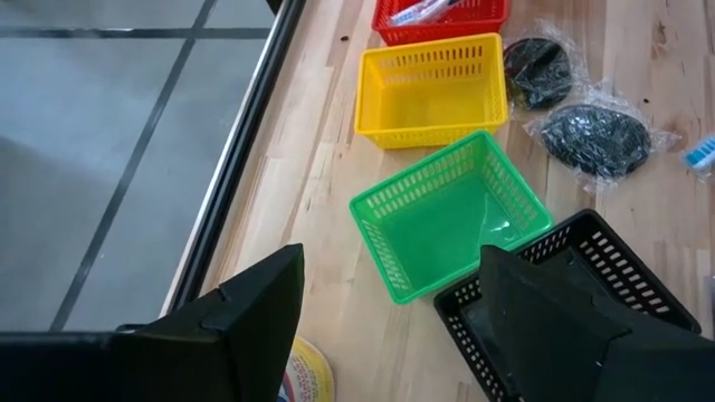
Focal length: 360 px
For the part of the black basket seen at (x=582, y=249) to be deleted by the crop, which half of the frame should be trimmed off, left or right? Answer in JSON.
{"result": "right"}
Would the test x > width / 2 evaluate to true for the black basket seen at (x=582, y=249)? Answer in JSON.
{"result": "yes"}
